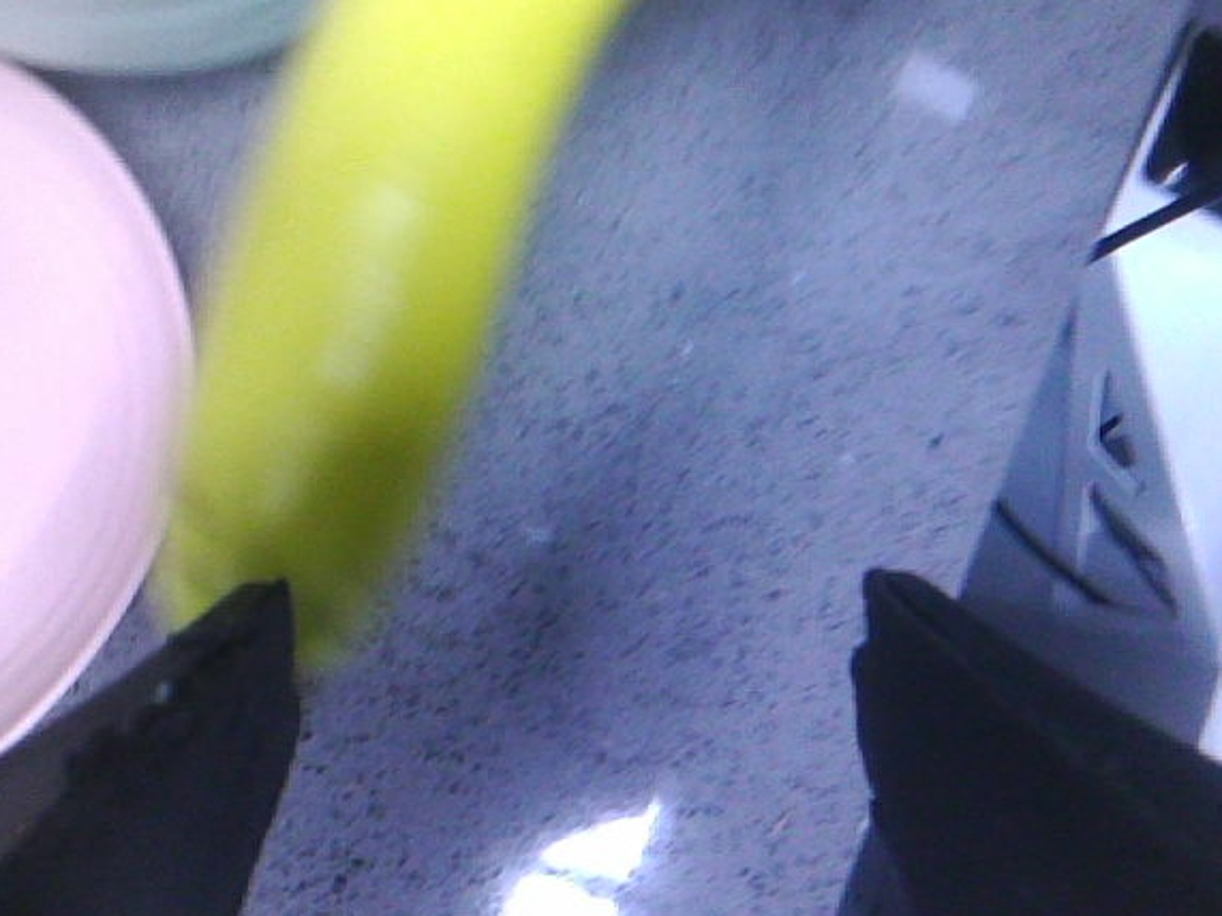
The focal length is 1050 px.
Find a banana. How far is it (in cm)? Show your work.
Position in the image: (371, 247)
Edges: (250, 193), (494, 307)
Size in the image = sqrt((494 - 250)^2 + (307 - 193)^2) = 269 px
True size: about 3.4 cm
Depth = focal length * true size / size in the image = 1050 * 3.4 / 269 = 13.3 cm
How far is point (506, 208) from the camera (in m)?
0.133
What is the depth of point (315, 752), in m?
0.252
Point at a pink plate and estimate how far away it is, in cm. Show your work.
Position in the image: (39, 315)
Edges: (39, 84), (39, 715)
Size in the image = 715 - 84 = 631 px
True size: about 14.7 cm
Depth = focal length * true size / size in the image = 1050 * 14.7 / 631 = 24.5 cm
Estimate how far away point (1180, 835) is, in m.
0.065
